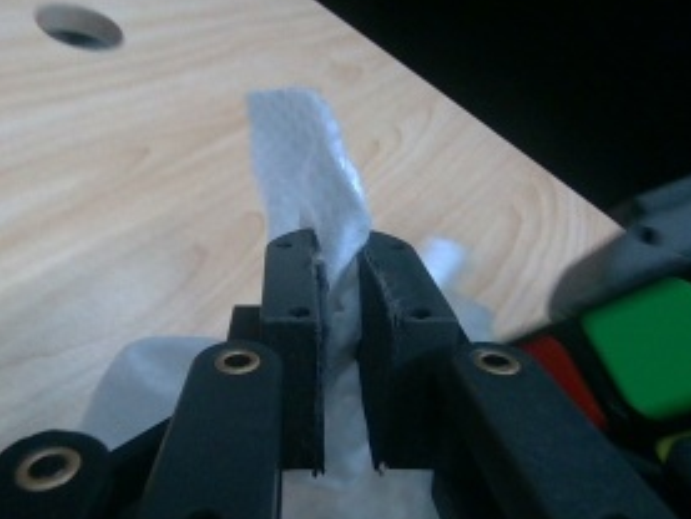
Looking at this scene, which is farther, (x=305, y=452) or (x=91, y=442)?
(x=305, y=452)

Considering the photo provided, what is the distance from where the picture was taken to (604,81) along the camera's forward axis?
504mm

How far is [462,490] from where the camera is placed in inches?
2.77

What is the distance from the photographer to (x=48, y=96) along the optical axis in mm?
255

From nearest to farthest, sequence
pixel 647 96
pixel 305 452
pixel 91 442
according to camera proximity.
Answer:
pixel 91 442, pixel 305 452, pixel 647 96

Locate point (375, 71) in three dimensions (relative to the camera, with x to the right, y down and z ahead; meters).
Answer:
(0.023, -0.154, 0.447)

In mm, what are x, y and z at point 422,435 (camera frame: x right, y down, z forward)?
(11, 26, 81)

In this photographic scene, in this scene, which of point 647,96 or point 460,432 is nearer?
point 460,432

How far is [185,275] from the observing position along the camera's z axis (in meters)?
0.22

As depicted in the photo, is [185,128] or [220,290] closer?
[220,290]

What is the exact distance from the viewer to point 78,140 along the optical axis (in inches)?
9.65

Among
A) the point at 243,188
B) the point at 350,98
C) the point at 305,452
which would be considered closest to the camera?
the point at 305,452

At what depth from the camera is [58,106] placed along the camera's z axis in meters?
0.25

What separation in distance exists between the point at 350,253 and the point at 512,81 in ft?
1.60

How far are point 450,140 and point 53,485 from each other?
1.322ft

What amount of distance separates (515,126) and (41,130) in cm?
43.9

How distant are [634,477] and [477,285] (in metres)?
0.26

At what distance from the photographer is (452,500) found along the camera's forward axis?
0.242 feet

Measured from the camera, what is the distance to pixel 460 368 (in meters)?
0.07

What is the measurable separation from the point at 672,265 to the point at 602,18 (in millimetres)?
472

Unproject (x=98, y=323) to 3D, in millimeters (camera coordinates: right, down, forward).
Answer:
(-90, 23, 189)

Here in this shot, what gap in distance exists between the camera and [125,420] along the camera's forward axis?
0.17 metres

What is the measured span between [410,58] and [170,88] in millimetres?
321
